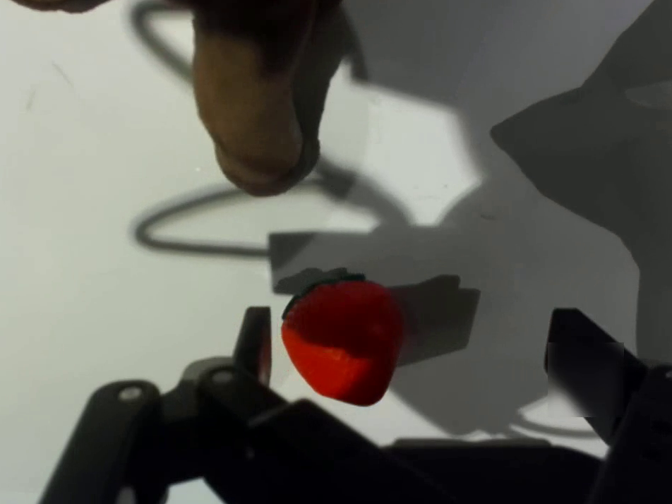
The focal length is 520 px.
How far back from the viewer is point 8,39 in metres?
0.178

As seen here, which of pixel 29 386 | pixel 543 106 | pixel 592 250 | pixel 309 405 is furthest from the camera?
pixel 29 386

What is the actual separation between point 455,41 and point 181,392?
13.7cm

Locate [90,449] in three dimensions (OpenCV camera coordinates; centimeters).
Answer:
(-4.3, 3.5, 9.0)

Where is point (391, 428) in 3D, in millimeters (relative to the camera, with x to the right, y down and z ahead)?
(27, 86, 253)

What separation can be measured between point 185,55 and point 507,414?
0.207 metres

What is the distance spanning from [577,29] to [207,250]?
15.4 cm

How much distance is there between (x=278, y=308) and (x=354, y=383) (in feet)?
0.157

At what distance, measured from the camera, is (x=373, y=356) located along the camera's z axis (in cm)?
19.7

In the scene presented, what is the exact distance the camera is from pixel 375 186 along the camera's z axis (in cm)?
19.6

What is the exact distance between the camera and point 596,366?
0.444ft

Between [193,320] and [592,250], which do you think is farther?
[193,320]

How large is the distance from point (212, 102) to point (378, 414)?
175 millimetres

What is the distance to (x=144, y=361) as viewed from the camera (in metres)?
0.242

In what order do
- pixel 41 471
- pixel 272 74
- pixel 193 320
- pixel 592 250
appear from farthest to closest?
pixel 41 471
pixel 193 320
pixel 592 250
pixel 272 74

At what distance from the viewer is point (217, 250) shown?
8.34 inches

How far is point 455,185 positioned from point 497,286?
0.157ft

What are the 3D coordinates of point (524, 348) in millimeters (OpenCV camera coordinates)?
(81, 42, 227)

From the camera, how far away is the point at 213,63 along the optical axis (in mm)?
117

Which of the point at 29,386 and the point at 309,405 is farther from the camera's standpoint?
the point at 29,386

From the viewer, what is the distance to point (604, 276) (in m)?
0.210

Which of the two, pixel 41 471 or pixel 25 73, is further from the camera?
pixel 41 471

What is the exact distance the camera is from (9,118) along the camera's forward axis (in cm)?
19.1
